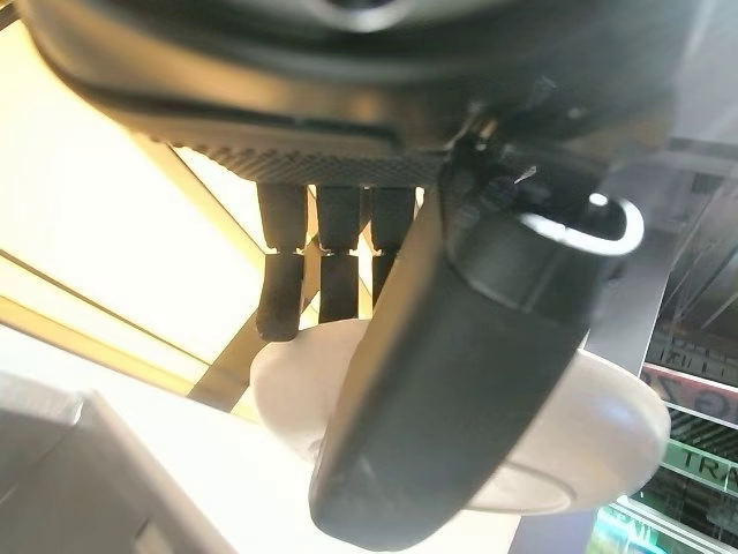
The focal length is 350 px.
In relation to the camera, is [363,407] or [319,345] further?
[319,345]

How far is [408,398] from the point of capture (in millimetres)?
64

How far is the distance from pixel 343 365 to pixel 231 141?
0.225 ft

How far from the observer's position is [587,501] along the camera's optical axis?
13.7 centimetres

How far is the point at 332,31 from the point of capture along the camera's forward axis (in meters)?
0.045

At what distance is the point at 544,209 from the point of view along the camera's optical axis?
56mm

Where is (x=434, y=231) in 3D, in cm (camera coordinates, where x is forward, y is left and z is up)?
(5.7, -0.8, 1.0)

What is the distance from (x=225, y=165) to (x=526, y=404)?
0.265 feet

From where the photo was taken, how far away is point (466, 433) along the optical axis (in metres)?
0.065

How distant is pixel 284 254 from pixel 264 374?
1.67 inches

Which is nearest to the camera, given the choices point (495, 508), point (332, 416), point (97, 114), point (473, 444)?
point (473, 444)

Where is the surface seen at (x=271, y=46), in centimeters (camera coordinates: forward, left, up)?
(4.7, 1.5, 3.2)

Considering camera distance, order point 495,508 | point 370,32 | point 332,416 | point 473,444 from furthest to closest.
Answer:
point 495,508 → point 332,416 → point 473,444 → point 370,32

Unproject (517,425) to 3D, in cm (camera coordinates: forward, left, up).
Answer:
(6.3, -2.4, -2.4)

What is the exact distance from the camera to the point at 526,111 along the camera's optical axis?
0.052 meters

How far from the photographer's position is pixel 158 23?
0.147ft

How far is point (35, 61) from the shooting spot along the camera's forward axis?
428mm

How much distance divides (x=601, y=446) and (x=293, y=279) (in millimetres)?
111

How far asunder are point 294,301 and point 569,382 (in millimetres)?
88

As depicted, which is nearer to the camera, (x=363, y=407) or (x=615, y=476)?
(x=363, y=407)

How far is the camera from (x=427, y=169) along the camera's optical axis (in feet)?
0.240

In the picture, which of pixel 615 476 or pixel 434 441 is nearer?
pixel 434 441

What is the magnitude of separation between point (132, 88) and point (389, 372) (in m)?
0.061
